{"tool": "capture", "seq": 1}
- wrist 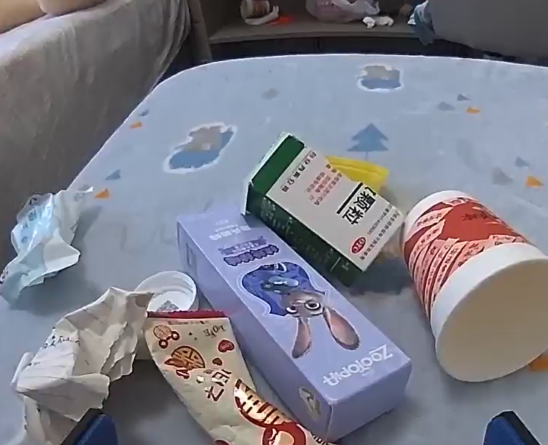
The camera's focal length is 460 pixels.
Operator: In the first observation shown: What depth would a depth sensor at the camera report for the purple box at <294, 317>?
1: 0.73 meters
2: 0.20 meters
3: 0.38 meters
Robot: 2: 0.20 meters
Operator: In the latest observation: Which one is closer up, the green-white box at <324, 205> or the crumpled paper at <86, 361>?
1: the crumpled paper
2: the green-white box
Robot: 1: the crumpled paper
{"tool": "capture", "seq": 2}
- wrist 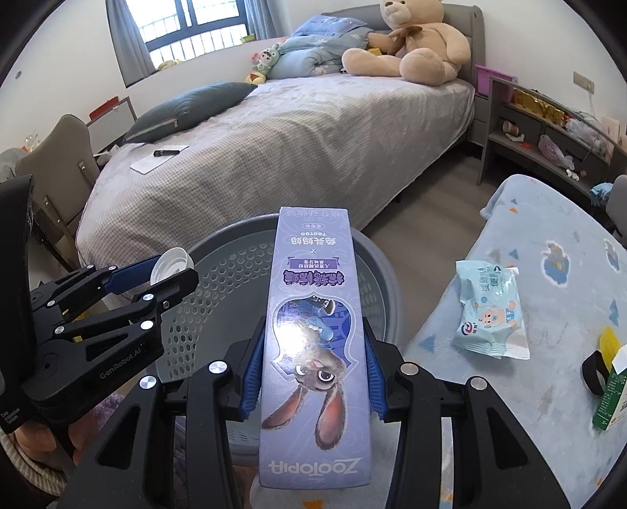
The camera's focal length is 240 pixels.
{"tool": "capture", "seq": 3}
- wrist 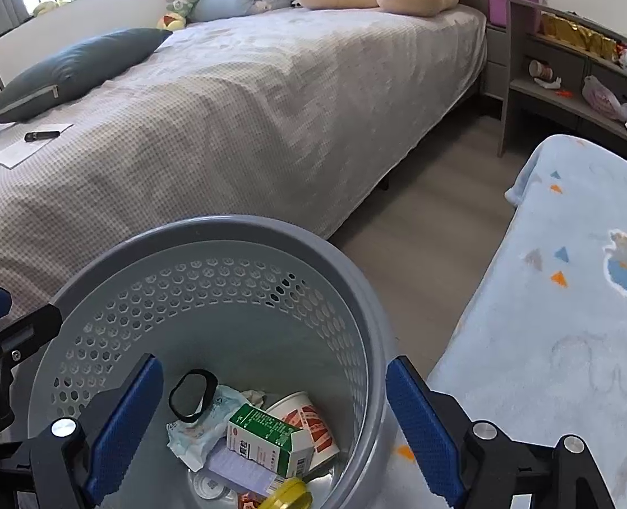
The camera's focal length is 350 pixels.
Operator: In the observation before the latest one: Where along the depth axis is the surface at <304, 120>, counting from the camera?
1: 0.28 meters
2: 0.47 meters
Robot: 2: 0.47 meters
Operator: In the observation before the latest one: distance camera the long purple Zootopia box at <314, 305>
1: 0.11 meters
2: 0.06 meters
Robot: 1: 0.11 meters
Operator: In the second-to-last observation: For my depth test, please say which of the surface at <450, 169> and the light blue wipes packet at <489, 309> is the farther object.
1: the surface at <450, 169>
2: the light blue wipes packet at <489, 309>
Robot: 1: the surface at <450, 169>
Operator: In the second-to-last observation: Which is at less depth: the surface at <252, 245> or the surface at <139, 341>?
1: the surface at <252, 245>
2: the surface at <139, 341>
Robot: 2: the surface at <139, 341>
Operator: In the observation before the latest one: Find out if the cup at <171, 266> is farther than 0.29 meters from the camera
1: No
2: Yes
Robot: 1: No
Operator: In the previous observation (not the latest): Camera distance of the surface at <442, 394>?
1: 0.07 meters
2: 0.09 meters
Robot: 1: 0.07 meters
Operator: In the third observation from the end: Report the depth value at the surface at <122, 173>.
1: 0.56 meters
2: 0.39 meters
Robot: 2: 0.39 meters
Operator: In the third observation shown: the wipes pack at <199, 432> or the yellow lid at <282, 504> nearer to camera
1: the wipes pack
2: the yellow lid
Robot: 2: the yellow lid
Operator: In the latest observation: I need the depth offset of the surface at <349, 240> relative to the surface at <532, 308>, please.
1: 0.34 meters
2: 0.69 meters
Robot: 2: 0.69 meters
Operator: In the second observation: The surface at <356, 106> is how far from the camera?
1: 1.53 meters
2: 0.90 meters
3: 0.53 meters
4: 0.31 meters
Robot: 3: 0.53 meters
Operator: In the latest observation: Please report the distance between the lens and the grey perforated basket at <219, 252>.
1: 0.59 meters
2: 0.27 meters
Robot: 2: 0.27 meters
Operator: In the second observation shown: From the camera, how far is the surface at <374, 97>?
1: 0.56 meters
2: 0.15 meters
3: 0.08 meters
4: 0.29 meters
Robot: 1: 0.56 meters
